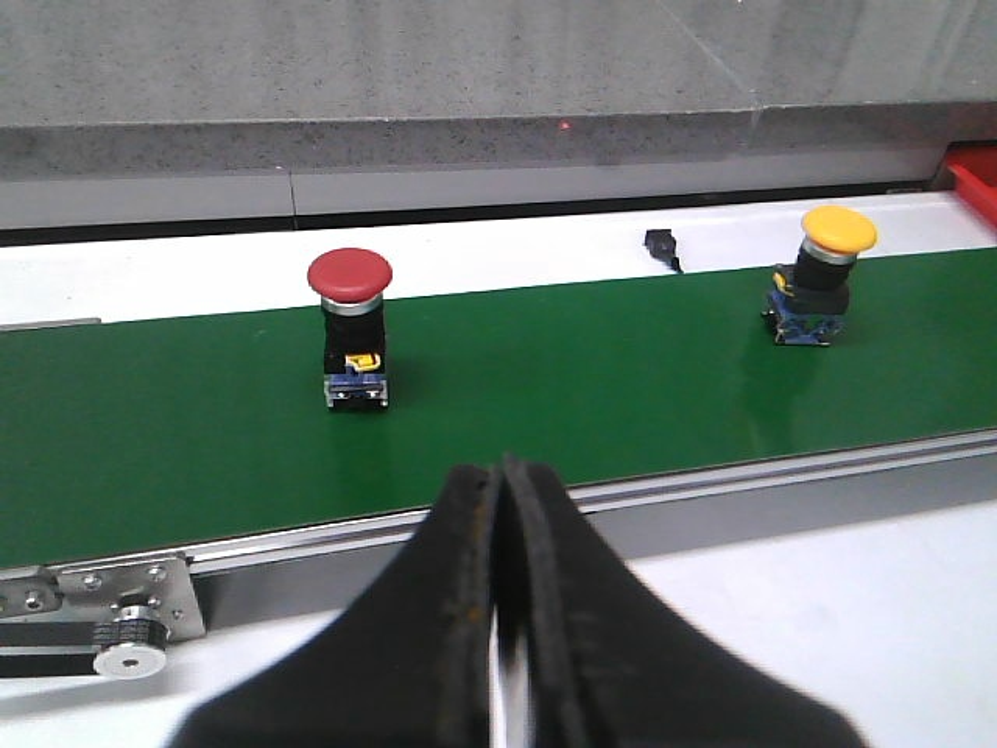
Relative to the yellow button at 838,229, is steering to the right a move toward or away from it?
toward

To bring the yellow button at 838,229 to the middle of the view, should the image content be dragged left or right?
left

